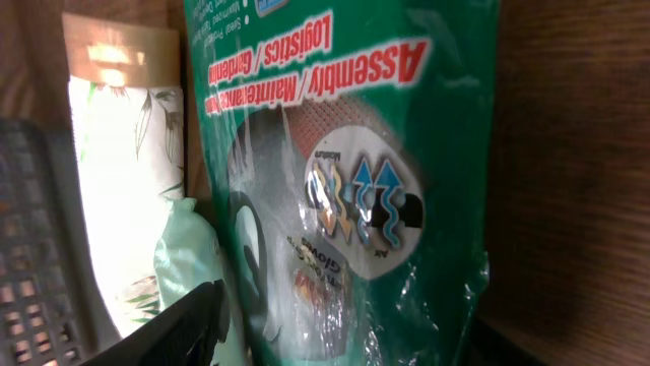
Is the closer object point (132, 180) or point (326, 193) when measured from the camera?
point (326, 193)

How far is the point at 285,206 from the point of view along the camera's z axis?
0.09m

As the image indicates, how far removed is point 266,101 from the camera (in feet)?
0.30

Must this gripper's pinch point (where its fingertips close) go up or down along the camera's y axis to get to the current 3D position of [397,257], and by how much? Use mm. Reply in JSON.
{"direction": "up", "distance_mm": 21}

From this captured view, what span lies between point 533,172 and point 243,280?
10.8 centimetres

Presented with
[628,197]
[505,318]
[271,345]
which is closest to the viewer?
[628,197]

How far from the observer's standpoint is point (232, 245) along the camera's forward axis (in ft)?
0.46

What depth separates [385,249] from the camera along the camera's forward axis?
0.06 meters

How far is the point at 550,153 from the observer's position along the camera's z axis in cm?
7.0

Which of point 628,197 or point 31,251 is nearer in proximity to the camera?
point 628,197

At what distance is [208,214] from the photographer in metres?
0.18

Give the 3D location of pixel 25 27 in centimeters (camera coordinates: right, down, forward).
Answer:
(-43.8, -22.7, 48.4)

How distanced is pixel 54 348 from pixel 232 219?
44.3 centimetres

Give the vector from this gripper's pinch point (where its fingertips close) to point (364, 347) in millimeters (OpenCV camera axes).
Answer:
(9, 1, -23)

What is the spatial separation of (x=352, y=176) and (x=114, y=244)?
0.17 metres

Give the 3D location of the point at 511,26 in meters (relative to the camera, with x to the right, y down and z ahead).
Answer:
(0.041, -0.033, 0.071)

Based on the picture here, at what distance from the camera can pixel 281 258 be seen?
0.10m

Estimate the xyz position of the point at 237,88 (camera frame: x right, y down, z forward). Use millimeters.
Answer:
(-28, -30, 107)

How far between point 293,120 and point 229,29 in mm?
47

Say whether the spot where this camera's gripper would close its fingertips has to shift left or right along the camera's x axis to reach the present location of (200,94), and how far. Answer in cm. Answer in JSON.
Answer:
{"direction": "left", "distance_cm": 5.2}

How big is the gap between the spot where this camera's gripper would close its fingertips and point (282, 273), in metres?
0.01

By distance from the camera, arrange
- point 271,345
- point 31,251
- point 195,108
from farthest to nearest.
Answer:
point 31,251 → point 195,108 → point 271,345

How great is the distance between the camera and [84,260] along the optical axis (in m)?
0.43

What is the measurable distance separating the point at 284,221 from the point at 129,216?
0.420 feet

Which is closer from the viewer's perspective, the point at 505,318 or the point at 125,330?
the point at 505,318

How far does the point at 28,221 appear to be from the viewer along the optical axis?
15.24 inches

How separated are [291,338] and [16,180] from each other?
0.45 meters
